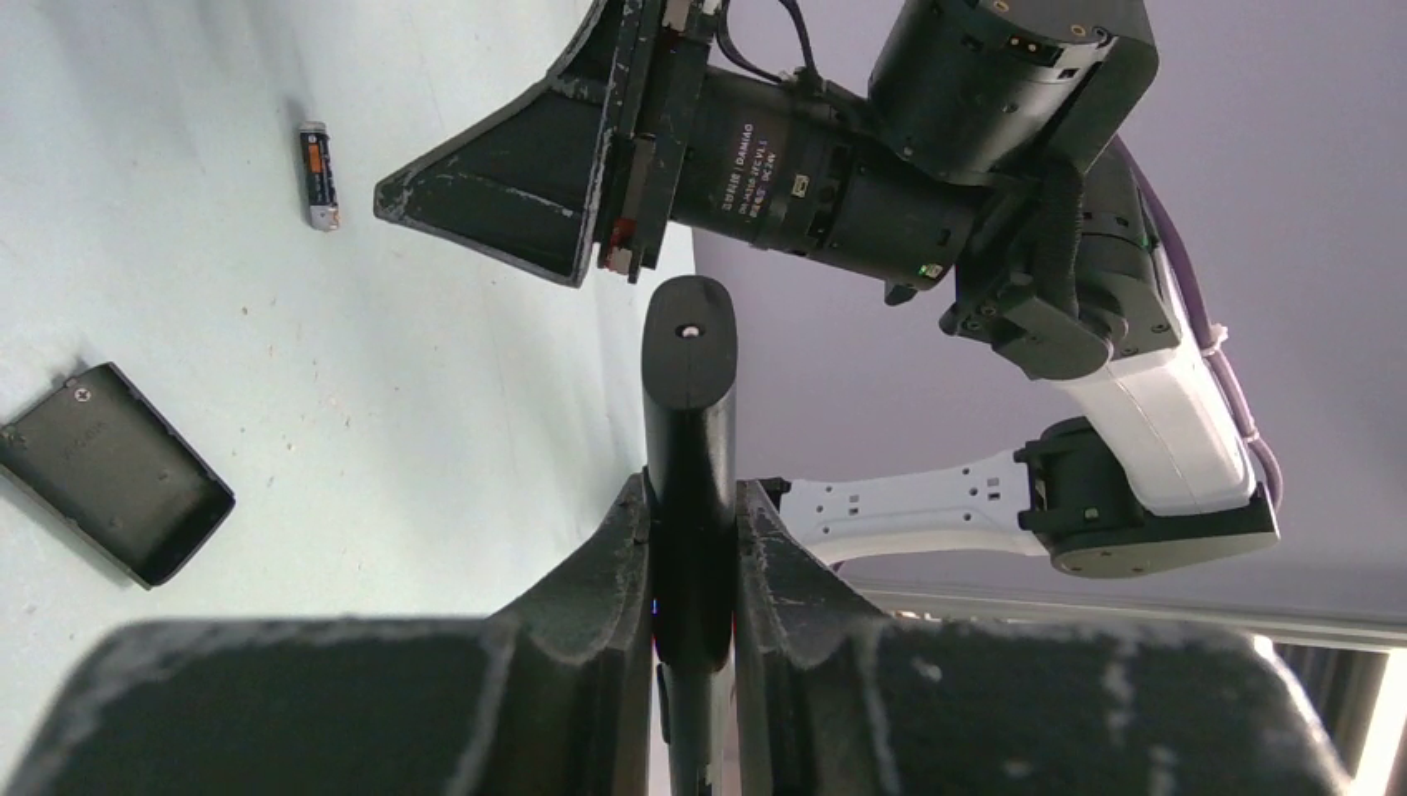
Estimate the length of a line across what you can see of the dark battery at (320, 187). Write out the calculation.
True size: about 4.3 cm
Endpoints: (312, 121), (326, 231)
Size in the image = sqrt((326 - 312)^2 + (231 - 121)^2) = 111 px
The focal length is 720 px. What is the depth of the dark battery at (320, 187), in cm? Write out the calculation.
Distance = focal length * true size / size in the image = 720 * 4.3 / 111 = 27.9 cm
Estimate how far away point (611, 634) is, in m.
0.071
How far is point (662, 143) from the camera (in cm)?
22.6
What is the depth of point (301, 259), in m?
0.286
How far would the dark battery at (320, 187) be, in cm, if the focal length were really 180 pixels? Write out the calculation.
Distance = focal length * true size / size in the image = 180 * 4.3 / 111 = 7.0 cm
